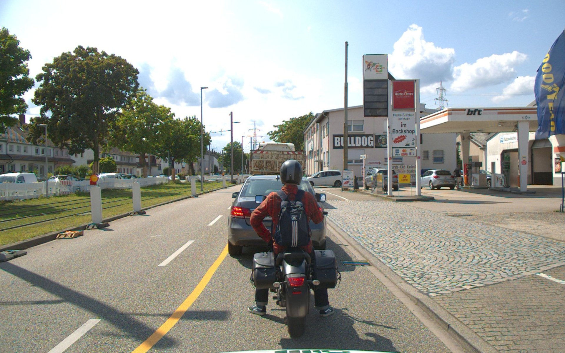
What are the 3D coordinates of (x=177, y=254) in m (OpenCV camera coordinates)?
(-2.09, 1.47, 9.04)

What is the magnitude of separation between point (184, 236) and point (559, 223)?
9.96 metres

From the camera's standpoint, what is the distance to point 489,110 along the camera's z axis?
28.7m

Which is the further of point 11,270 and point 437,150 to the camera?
point 437,150

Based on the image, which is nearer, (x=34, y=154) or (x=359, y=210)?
(x=359, y=210)

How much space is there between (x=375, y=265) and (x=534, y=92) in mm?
12060

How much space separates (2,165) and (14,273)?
5914 centimetres

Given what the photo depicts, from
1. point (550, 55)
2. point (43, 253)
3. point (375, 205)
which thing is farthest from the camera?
point (375, 205)

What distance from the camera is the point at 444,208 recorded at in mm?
18314

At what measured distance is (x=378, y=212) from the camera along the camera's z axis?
1727 centimetres

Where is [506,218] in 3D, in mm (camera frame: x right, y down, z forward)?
(6617, 1277, 14320)

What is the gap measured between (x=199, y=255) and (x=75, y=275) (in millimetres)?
2282

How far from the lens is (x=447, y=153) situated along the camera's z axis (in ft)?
197

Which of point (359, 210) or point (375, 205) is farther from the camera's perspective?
point (375, 205)

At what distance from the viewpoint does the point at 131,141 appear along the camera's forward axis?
176 ft

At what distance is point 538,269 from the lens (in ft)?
23.2

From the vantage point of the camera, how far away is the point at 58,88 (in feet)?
126

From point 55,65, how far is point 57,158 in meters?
38.2

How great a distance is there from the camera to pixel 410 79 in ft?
84.3

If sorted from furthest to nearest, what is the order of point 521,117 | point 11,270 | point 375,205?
point 521,117 > point 375,205 > point 11,270

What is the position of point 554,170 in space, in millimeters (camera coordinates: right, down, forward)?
(21530, -228, 38273)

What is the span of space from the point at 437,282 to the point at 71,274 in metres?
5.54

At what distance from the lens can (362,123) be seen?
49.9 meters
